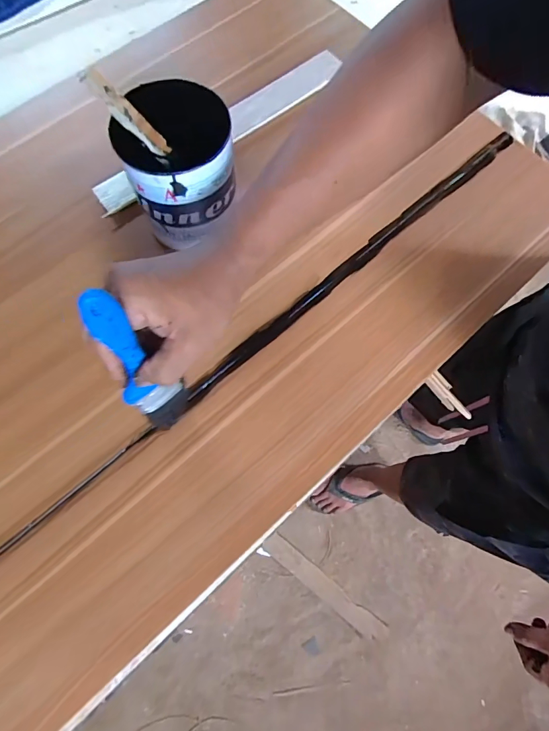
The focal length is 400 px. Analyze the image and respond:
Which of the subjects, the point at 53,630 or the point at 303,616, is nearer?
the point at 53,630

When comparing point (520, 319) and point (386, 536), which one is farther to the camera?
point (386, 536)

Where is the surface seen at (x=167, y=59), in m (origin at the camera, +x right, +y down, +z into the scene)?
(-0.157, -0.447, 0.583)

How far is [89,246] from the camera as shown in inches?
19.09

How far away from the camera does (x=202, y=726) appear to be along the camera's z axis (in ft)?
3.930

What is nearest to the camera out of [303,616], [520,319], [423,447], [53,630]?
[53,630]

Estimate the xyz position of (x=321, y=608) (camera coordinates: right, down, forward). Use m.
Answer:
(0.147, 0.767, 1.263)

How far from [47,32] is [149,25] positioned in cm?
18.2

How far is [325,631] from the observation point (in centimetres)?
126.1

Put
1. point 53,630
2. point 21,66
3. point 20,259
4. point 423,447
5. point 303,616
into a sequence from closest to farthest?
point 53,630 → point 20,259 → point 21,66 → point 303,616 → point 423,447

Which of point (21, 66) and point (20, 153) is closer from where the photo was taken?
point (20, 153)

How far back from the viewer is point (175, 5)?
786 mm

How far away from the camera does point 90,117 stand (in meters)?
0.523

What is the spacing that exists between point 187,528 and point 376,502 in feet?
3.497

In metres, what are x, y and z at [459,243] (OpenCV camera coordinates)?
(0.225, -0.149, 0.487)

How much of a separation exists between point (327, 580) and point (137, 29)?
148.5 centimetres

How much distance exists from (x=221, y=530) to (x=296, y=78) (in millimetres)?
590

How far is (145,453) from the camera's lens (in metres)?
0.404

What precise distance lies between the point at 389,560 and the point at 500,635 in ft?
1.462

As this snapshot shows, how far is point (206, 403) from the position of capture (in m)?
0.423

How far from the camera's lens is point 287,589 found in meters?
1.279

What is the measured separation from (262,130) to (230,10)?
0.825ft

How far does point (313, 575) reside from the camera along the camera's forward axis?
129.1cm
